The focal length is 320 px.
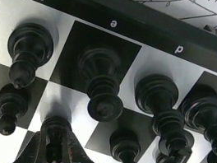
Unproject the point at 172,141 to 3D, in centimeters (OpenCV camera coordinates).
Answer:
(2.3, 2.2, 12.2)

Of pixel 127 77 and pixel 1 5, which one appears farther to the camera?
pixel 127 77

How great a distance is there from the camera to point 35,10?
13.1 centimetres

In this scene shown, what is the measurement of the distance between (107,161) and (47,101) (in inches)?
2.01

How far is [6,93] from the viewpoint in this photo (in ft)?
0.473

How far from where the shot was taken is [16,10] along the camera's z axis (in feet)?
0.427

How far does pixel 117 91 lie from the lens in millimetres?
122

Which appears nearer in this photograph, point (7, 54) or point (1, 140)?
point (7, 54)

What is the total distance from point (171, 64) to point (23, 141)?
8.4 centimetres

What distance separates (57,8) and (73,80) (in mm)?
34

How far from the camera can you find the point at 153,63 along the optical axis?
0.489 feet

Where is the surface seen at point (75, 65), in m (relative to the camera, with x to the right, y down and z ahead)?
(-0.015, -0.007, 0.145)

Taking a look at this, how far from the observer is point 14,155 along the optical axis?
0.170 metres

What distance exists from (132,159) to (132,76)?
0.138 feet

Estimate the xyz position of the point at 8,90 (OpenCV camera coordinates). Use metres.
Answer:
(-0.047, 0.004, 0.146)

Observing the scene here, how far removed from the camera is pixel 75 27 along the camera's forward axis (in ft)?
0.448

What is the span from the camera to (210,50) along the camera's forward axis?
148 mm

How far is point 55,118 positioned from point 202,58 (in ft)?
0.239

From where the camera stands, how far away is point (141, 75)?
0.151m

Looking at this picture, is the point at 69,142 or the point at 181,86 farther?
the point at 181,86

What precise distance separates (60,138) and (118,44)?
0.050 metres
